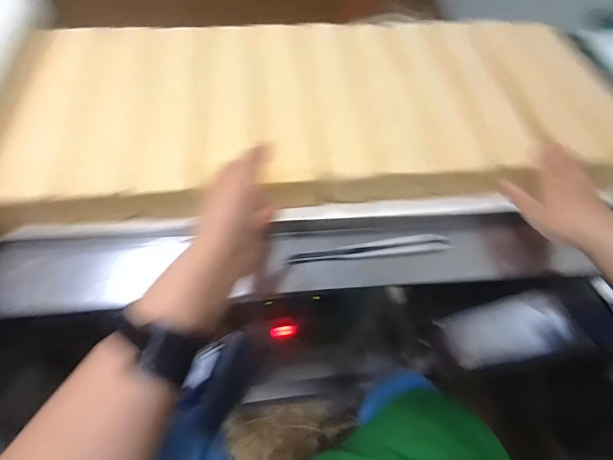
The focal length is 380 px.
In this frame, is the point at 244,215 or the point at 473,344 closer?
the point at 244,215

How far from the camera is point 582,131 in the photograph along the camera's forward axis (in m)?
0.54

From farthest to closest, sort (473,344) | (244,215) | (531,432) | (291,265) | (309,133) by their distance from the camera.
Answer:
(531,432) > (473,344) > (309,133) > (291,265) > (244,215)

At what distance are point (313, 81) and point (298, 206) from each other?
212 mm

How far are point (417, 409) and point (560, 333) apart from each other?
0.24m

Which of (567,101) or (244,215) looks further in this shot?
(567,101)

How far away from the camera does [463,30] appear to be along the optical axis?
2.175ft

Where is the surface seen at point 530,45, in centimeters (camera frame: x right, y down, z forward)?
(36.7, -30.3, 62.6)

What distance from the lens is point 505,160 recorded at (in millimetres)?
491

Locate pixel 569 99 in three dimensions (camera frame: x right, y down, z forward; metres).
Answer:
(0.393, -0.195, 0.571)

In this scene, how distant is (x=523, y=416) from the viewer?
3.517 feet

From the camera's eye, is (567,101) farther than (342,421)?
No

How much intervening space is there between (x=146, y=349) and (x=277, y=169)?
29.4 cm

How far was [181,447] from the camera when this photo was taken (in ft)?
0.86

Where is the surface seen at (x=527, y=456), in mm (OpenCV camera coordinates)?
(602, 617, 1058)

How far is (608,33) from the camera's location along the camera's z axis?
28.83 inches

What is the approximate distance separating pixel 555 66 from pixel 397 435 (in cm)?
62.2

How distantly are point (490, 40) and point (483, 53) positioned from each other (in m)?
0.04

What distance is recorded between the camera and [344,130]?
1.751ft

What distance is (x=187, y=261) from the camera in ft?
0.94

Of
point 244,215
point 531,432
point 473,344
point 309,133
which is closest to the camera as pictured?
point 244,215

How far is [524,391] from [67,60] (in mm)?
1285

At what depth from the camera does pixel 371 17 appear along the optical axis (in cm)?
241.2
